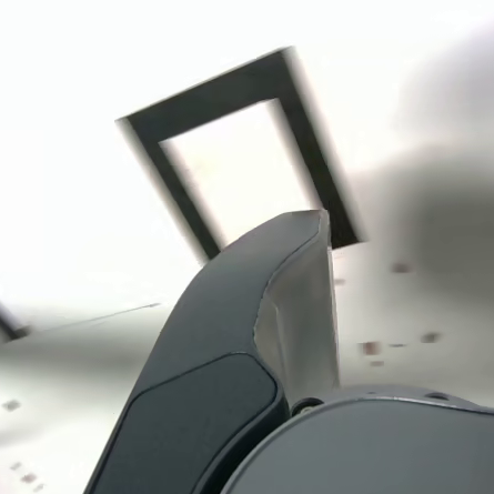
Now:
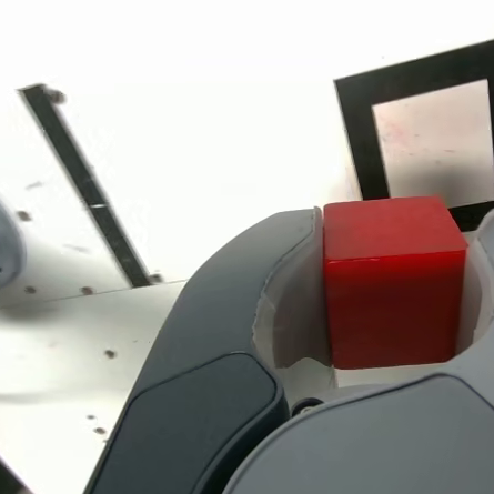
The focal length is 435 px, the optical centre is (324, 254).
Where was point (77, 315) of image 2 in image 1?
out of view
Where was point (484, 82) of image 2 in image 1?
[274, 101]
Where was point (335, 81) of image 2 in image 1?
[121, 120]
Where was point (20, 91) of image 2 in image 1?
out of view
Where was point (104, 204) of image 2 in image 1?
out of view
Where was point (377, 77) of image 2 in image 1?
[165, 109]
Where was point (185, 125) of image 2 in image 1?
[2, 179]
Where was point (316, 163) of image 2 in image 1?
[137, 203]
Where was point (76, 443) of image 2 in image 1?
[11, 492]
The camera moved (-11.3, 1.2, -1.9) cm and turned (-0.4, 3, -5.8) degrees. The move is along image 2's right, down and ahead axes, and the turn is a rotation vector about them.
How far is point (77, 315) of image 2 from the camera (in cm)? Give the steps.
Match in image 1: out of view, so can't triangulate
Depth: about 35.5 cm
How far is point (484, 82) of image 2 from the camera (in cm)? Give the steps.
Match in image 1: (274, 101)
Lens distortion: small
With the camera's turn undone = (274, 101) rotated by (0.4, -3, 5.8) degrees = (267, 91)
Disparity in x = 267 - 484 = -217 px
Pixels from centre = 267 - 324 = -57 px
Depth = (focal length * move right - pixels from centre * move ahead) / disparity = (435 * (-11.3) - (-57) * (-1.9)) / (-217) = (-4915.5 - 108.3) / (-217) = -5023.8 / (-217) = 23.2 cm
